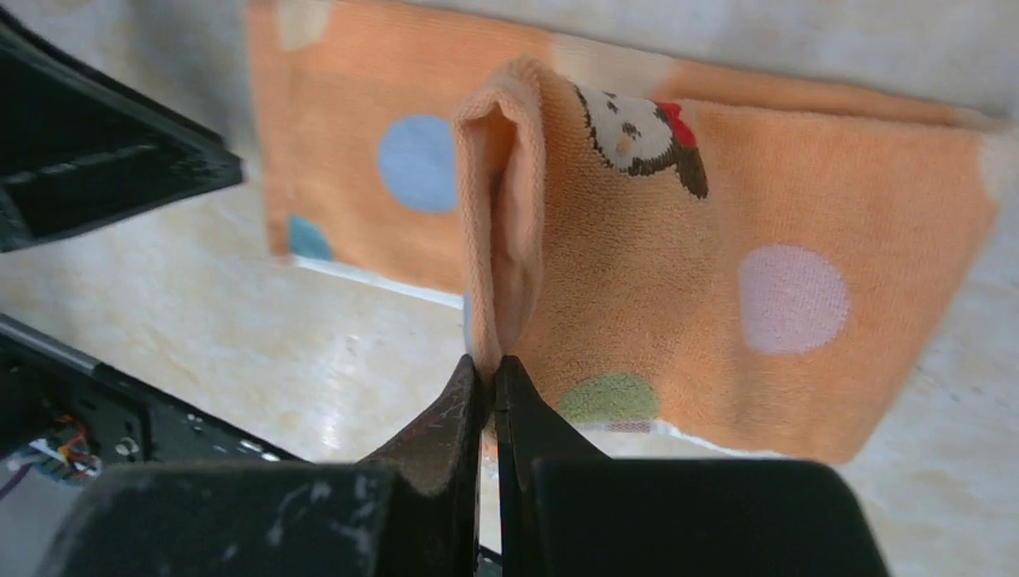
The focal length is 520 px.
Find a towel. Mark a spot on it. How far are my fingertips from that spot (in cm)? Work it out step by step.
Where the fingertips would meet: pixel (496, 363), depth ≈ 14.9 cm
Towel: pixel (705, 227), depth ≈ 18.6 cm
Forward = object depth − fingertip depth = 18.6 − 14.9 = 3.7 cm
Right of the fingertips ≈ 7.4 cm
Down from the fingertips ≈ -4.4 cm
Total distance = √(forward² + right² + down²) = √(3.7² + 7.4² + (-4.4)²) = 9.4 cm
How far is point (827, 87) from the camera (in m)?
0.176
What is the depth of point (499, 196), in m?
0.124
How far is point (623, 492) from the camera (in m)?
0.033
